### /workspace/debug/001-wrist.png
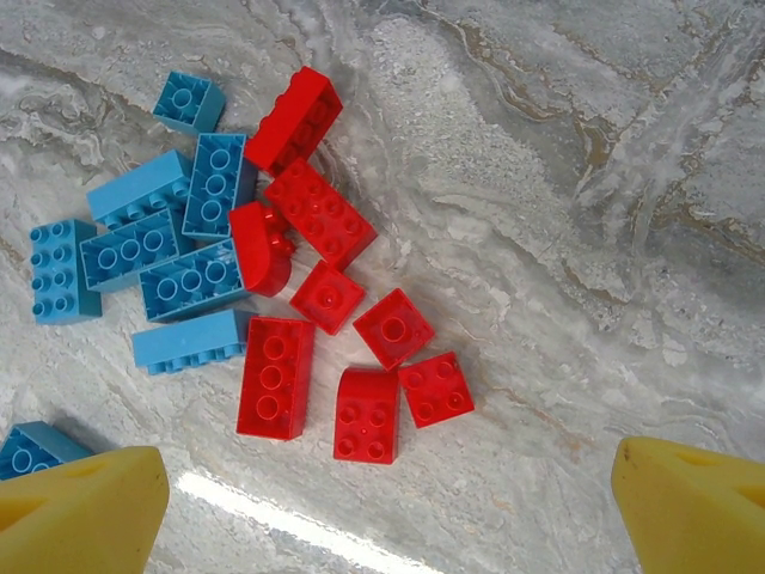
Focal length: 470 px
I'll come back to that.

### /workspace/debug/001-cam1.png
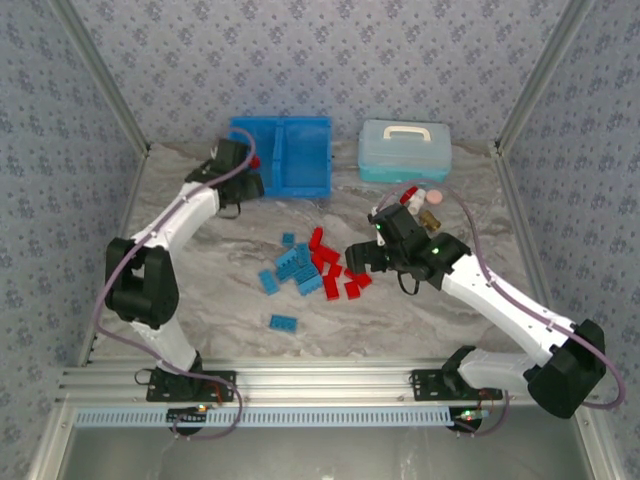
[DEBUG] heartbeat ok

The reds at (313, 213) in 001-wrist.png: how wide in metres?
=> Best guess: 0.032 m.
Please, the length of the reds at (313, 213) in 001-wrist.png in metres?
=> I'd guess 0.066 m.
